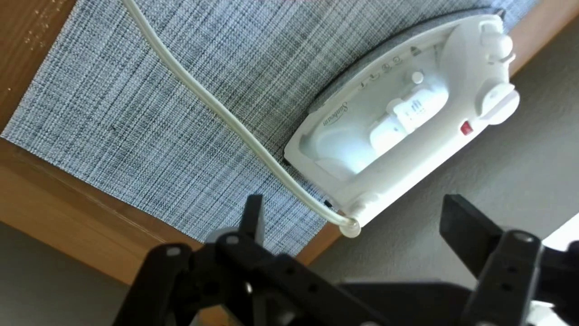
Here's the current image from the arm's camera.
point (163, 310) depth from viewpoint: 3.3 in
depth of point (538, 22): 14.0 in
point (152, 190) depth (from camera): 14.4 in
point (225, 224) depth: 15.6 in
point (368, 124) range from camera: 12.3 in
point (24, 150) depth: 12.9 in
